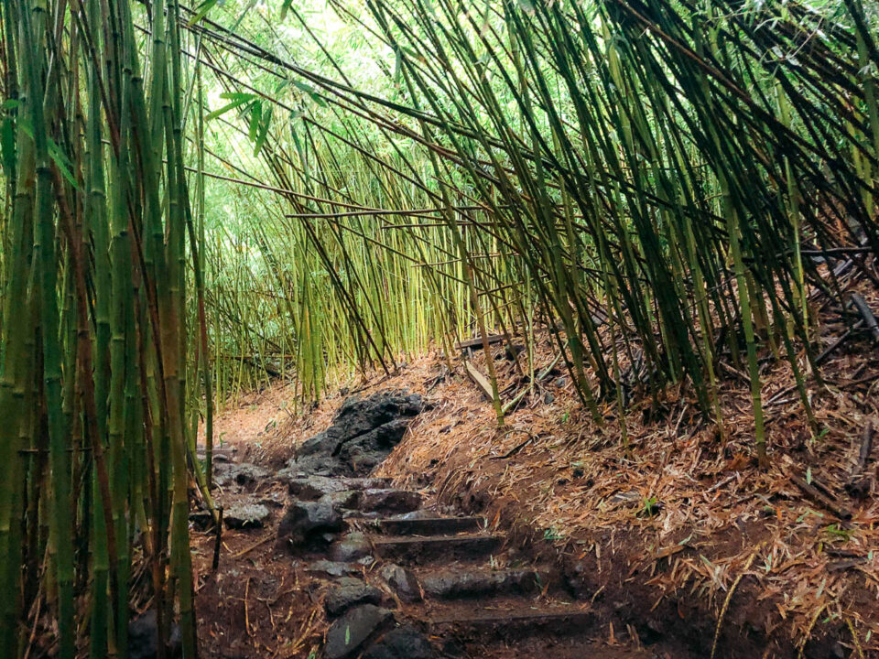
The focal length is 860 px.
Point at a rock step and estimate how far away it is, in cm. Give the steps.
Position in the image: (515, 622)
Endpoints: (428, 622), (593, 621)
Size in pixels = sqrt((593 - 428)^2 + (622 - 621)^2) = 165 px
Actual size ≈ 79.4 cm
Depth = focal length * actual size / size in pixels = 860 * 79.4 / 165 = 413.8 cm
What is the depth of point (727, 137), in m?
4.334
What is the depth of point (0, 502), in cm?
303.3
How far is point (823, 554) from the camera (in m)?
3.837
